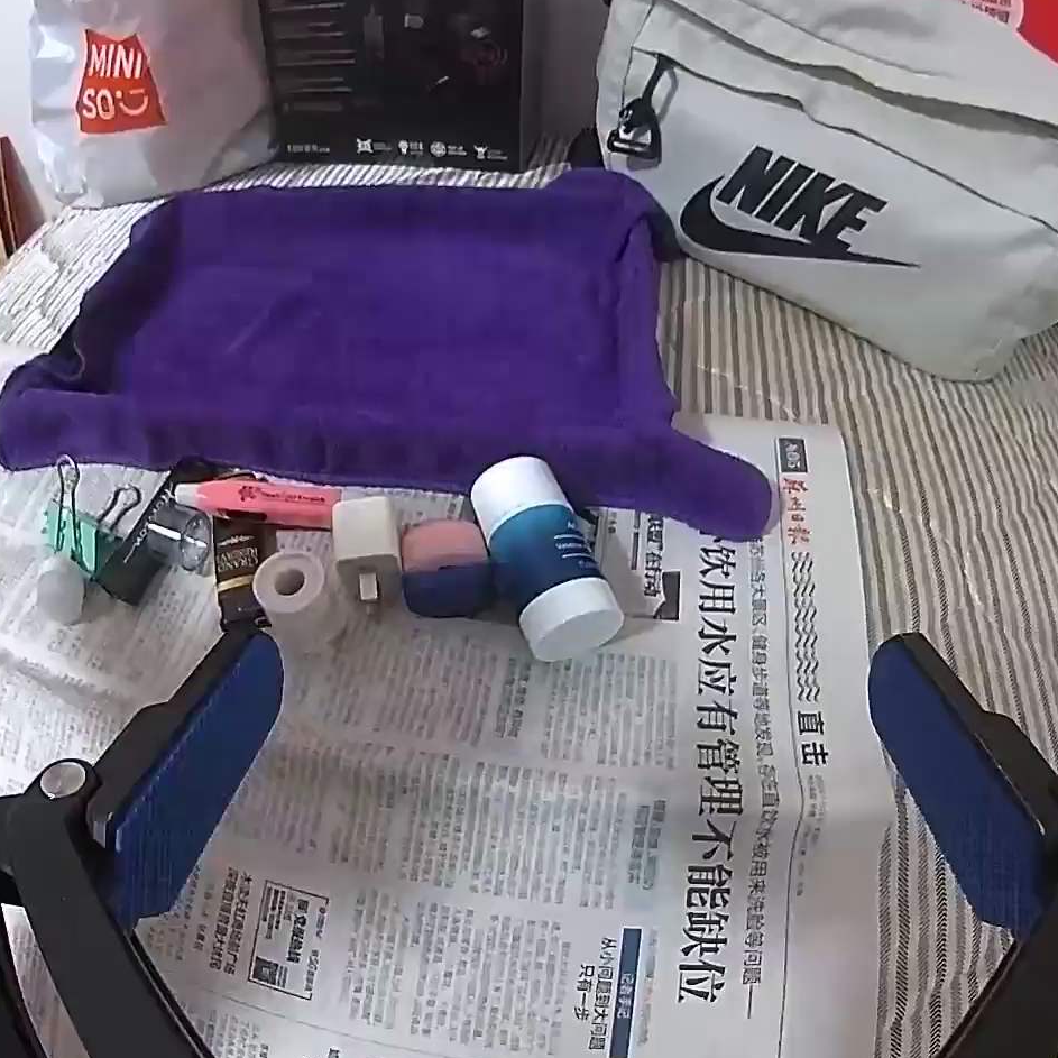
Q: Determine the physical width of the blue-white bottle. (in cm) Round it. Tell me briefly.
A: About 4cm across.
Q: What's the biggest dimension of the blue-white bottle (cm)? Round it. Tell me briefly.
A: Maybe 8cm.
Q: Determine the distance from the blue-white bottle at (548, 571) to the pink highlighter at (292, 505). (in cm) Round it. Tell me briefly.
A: Best guess: 12cm.
